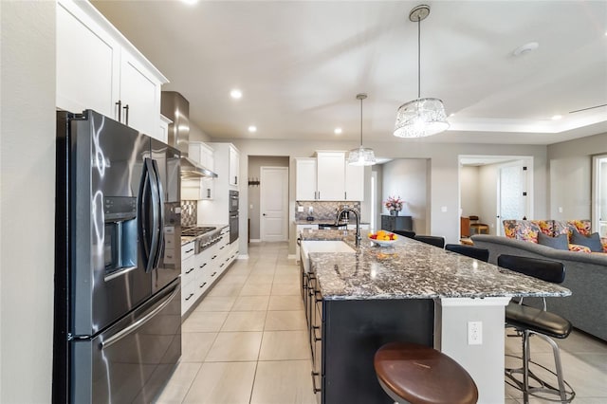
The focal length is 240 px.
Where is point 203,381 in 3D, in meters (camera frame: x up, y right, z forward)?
(-1.35, -0.75, 1.78)

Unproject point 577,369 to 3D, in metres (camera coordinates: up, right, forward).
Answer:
(-1.34, 2.19, 1.90)

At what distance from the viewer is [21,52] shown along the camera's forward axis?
3.03ft

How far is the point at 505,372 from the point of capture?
71.6 inches

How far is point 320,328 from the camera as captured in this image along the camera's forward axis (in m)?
1.40

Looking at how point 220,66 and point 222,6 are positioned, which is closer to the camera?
point 222,6

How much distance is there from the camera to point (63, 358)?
43.4 inches

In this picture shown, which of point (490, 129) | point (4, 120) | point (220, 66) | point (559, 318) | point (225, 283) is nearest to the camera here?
point (4, 120)

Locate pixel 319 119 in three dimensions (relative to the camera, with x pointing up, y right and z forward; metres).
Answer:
(1.42, 0.27, 4.06)

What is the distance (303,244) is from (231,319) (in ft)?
3.90

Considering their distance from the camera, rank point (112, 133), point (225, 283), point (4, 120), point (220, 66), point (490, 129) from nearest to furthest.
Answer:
point (4, 120)
point (112, 133)
point (220, 66)
point (225, 283)
point (490, 129)

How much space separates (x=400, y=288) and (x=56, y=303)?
5.28 ft

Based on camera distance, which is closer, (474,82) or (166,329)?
(166,329)

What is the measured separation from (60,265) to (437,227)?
613 cm

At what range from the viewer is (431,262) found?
1641 millimetres

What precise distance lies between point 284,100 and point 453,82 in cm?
214

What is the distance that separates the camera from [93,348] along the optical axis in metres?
1.11

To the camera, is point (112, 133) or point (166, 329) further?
point (166, 329)

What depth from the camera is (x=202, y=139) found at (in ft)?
15.5

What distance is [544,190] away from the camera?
5.53 meters

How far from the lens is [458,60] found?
7.86 ft

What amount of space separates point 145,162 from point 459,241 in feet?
21.0

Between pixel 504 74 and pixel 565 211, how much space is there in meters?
4.59
